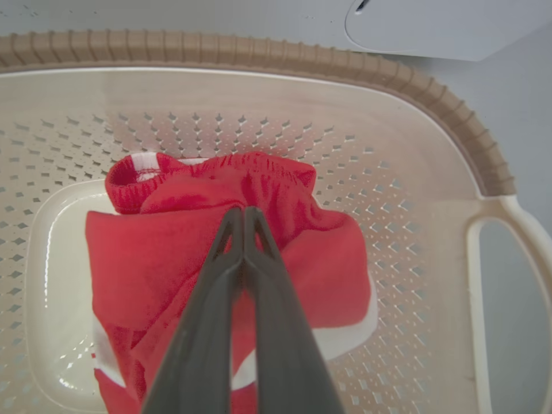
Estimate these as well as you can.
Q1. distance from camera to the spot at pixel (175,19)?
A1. About 19.9 cm.

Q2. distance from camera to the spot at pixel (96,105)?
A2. About 13.2 cm.

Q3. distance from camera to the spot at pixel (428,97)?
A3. About 12.8 cm.

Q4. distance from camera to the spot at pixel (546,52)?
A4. About 34.1 cm.

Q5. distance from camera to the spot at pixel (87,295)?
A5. About 22.8 cm.

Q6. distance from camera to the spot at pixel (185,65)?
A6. About 11.4 cm.

